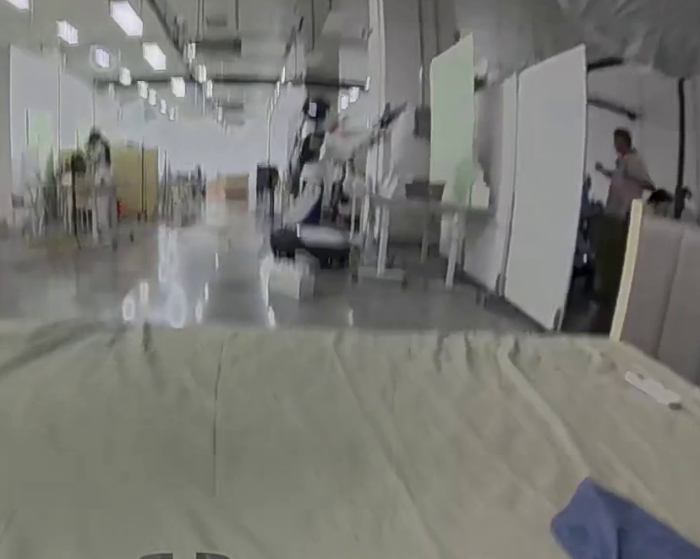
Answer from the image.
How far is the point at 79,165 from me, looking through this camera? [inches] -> about 214.3 in
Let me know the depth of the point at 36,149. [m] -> about 6.092 m
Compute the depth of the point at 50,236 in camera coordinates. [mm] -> about 5347 mm
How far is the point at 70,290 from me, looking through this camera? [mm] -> about 3143 mm
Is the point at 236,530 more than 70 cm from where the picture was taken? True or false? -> false
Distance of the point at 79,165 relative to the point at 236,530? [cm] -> about 627.3 cm
